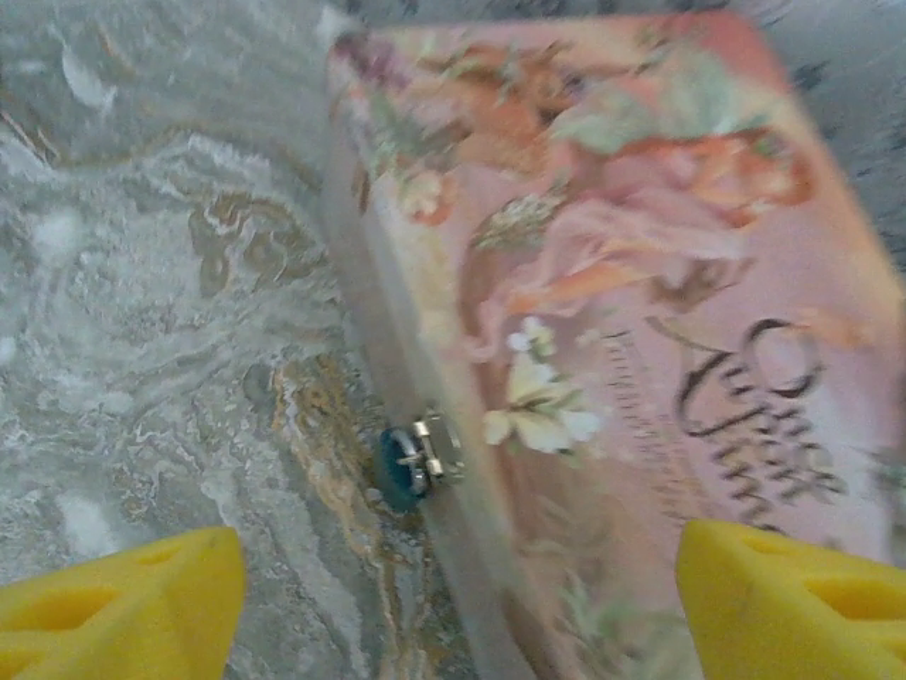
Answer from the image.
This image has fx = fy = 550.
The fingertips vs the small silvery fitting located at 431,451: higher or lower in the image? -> lower
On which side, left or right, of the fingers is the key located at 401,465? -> left
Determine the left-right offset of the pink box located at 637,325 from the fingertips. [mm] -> 53 right
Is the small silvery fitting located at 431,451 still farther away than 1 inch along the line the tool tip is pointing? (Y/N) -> Y
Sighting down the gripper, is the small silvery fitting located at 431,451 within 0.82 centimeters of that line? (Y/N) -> N
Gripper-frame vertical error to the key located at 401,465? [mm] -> 34 down
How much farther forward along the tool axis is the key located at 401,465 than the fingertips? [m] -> 0.067
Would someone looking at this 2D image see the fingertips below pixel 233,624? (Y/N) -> N
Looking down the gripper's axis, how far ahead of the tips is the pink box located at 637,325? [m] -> 0.079
